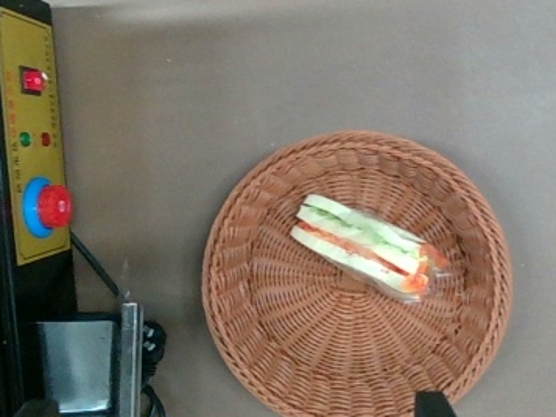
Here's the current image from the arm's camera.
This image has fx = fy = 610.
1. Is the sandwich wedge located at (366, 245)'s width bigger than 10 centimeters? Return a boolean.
False
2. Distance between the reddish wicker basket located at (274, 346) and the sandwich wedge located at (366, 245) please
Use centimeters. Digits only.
17.4
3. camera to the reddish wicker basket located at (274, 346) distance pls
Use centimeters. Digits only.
62.2
